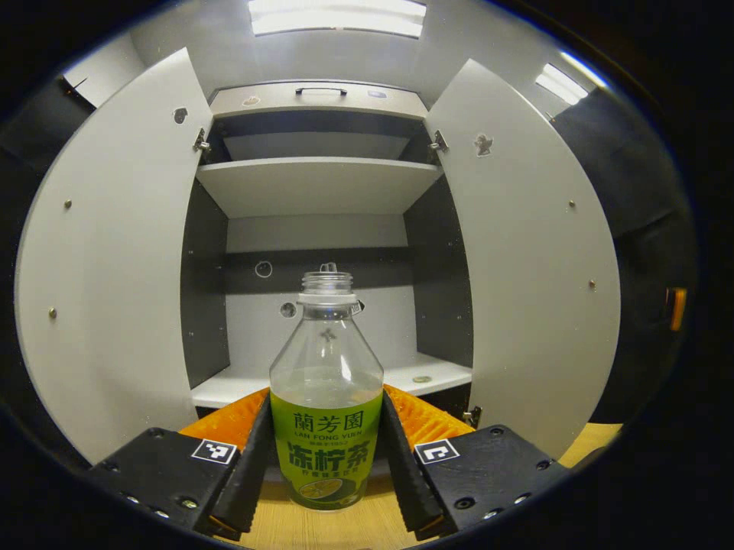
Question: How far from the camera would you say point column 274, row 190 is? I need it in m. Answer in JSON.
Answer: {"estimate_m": 0.449}

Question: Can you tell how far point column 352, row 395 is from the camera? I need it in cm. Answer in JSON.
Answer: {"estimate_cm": 9.9}

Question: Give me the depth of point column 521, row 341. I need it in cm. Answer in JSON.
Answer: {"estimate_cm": 27.0}

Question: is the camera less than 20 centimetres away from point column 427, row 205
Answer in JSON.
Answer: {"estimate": false}

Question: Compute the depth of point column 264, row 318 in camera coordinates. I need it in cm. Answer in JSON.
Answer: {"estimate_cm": 51.2}

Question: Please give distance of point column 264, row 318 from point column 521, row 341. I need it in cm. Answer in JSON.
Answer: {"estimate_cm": 50.5}

